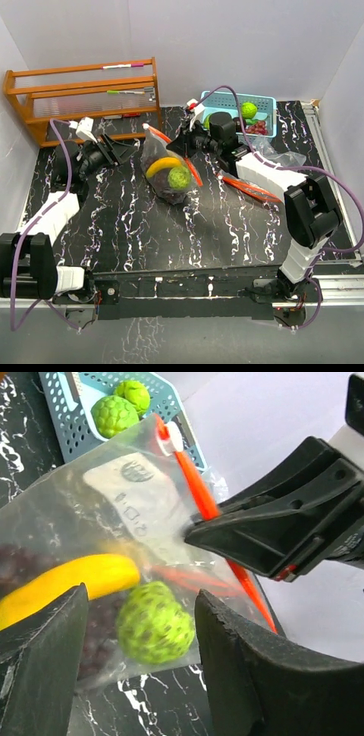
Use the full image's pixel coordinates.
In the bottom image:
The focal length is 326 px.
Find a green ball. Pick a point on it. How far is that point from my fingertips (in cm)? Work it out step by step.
Where the fingertips would meet: at (139, 595), depth ≈ 14.9 cm
Green ball: at (153, 622), depth ≈ 28.3 cm
Forward = object depth - fingertip depth = 28.3 - 14.9 = 13.4 cm
Right of the fingertips ≈ 1.1 cm
Down from the fingertips ≈ 4.0 cm
Straight-line distance = sqrt(forward^2 + right^2 + down^2) = sqrt(13.4^2 + 1.1^2 + 4.0^2) = 14.0 cm
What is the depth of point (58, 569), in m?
0.267
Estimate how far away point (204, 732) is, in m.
0.470
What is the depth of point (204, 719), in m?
0.476
